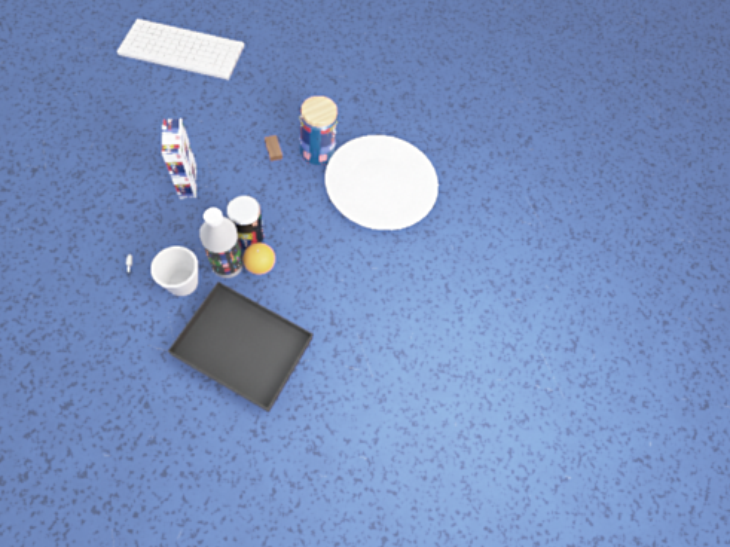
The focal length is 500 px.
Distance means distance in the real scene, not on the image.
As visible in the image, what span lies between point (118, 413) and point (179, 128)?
0.565 metres

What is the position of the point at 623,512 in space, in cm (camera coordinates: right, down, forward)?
(47.3, 43.6, 96.3)

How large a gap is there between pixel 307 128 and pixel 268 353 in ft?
1.604

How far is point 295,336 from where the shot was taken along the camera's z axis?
3.337 feet

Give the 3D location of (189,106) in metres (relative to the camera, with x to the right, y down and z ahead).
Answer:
(-0.444, -0.423, 1.227)

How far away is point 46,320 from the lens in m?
0.972

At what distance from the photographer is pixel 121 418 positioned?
0.918m

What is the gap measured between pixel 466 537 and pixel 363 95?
40.56 inches

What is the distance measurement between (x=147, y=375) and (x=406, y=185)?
0.703 meters

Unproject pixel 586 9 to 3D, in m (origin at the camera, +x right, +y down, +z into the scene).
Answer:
(0.693, -0.828, 1.557)

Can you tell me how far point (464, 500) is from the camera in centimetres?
93.6

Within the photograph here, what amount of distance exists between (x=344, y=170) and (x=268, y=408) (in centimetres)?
57.5

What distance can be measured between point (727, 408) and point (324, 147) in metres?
1.009

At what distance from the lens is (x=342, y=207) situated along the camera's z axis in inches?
44.77

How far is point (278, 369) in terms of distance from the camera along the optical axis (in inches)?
38.84

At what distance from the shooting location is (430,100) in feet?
4.354

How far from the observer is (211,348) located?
0.987 metres

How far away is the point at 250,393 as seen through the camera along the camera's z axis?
0.962 m
